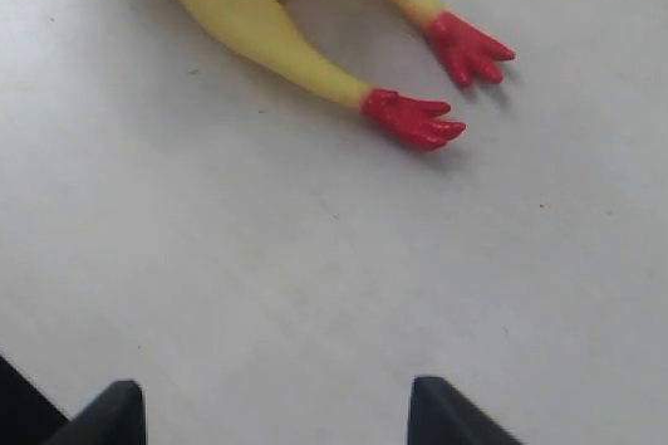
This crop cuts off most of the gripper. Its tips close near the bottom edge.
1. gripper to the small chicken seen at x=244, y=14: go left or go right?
left
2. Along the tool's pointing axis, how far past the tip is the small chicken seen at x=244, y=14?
around 0.209 metres
